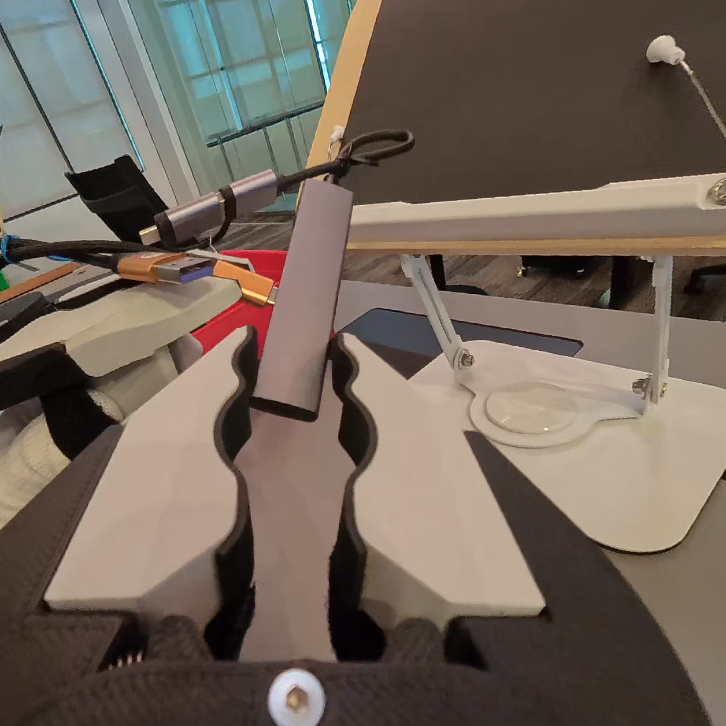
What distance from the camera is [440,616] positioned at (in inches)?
2.50

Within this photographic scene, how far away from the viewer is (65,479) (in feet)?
0.24

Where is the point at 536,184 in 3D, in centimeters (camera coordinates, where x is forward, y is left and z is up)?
(26.1, -8.6, 9.1)

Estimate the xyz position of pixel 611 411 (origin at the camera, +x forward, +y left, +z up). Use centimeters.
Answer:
(35.6, -17.0, -3.6)

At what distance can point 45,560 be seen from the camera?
6.0cm

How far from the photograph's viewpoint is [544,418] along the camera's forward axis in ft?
1.18

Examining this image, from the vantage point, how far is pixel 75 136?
171.90 inches

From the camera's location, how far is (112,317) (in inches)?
5.37

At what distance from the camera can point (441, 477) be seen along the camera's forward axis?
0.09 metres

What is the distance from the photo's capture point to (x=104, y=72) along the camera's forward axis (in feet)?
14.58

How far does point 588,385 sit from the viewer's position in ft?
1.29

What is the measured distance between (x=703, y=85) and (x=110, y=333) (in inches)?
10.51

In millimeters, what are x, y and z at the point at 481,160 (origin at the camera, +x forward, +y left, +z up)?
(284, -64, 114)
